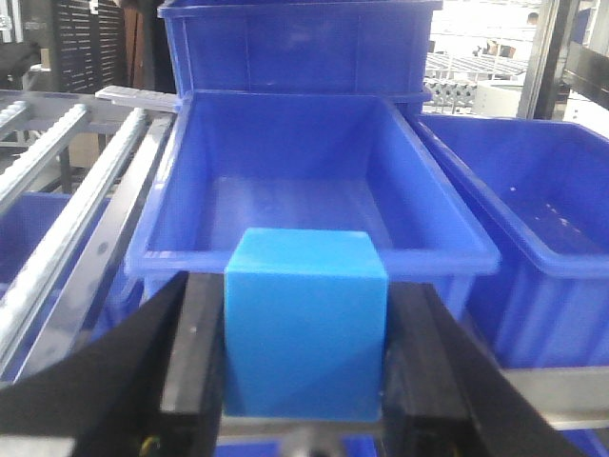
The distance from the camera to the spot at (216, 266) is 0.399 m.
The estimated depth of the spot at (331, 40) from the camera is 0.816 m.
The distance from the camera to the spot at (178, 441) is 0.078 m.
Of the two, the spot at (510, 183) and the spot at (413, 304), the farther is the spot at (510, 183).
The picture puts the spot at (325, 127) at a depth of 0.849 m.
